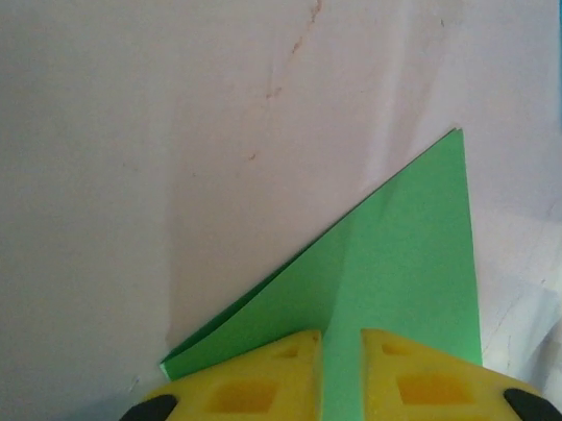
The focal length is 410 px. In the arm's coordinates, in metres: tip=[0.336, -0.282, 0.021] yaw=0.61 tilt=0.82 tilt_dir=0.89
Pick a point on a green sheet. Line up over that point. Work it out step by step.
Green sheet: at (415, 250)
Where the gripper would land: (325, 342)
Offset right in the image ≈ 0.035 m
Offset up in the image ≈ 0.013 m
Image right, in the arm's axes = (cos(yaw), sin(yaw)) = (cos(0.61), sin(0.61)) = (0.820, 0.573)
Image up, in the arm's axes = (-sin(yaw), cos(yaw)) = (-0.573, 0.820)
Move = offset right * image right + offset up * image up = 0.035 * (0.820, 0.573) + 0.013 * (-0.573, 0.820) = (0.021, 0.031) m
New position = tip + move = (0.336, -0.282) + (0.021, 0.031) = (0.357, -0.251) m
Distance to move = sqrt(0.021^2 + 0.031^2) = 0.037 m
Already lined up (within 0.02 m)? 0.037 >= 0.02, so no
